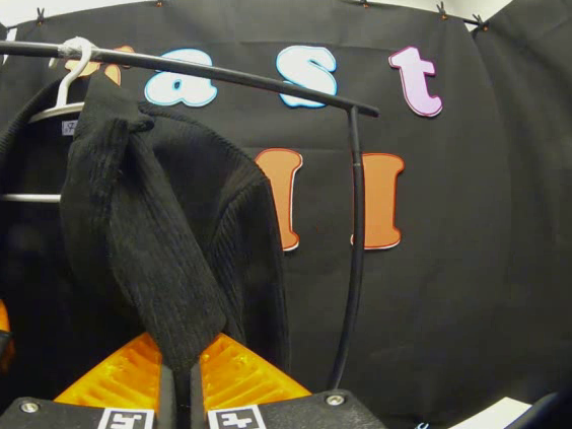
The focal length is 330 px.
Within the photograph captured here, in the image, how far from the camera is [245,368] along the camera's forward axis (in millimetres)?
105

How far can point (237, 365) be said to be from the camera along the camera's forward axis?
0.106 meters

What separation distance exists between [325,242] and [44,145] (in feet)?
2.408

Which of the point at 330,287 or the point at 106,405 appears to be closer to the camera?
the point at 106,405

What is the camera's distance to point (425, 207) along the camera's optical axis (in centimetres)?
89.2

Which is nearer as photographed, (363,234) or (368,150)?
(363,234)

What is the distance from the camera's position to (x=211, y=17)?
35.02 inches

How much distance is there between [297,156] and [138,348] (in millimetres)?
828

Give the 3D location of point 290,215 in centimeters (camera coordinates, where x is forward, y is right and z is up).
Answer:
(88.1, 1.3, -0.4)

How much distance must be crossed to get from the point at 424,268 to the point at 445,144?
40.3cm

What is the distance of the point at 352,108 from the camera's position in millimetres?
456

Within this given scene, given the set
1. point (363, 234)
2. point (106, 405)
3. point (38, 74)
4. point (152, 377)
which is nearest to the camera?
point (106, 405)

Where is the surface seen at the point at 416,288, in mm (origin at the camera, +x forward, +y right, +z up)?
(882, 393, -246)

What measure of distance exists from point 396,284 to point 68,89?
35.59 inches

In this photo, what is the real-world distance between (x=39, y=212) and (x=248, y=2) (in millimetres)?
1060

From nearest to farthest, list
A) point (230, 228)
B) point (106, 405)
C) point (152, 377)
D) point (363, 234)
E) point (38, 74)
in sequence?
1. point (106, 405)
2. point (152, 377)
3. point (230, 228)
4. point (363, 234)
5. point (38, 74)

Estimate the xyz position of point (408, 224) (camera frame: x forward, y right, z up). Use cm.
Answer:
(88.7, 35.2, -4.2)

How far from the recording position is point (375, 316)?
2.851ft

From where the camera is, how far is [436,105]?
35.39 inches

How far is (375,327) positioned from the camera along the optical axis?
868 millimetres

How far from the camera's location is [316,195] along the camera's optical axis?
0.890m

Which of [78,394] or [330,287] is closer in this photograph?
[78,394]

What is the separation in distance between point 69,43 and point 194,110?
0.665 meters
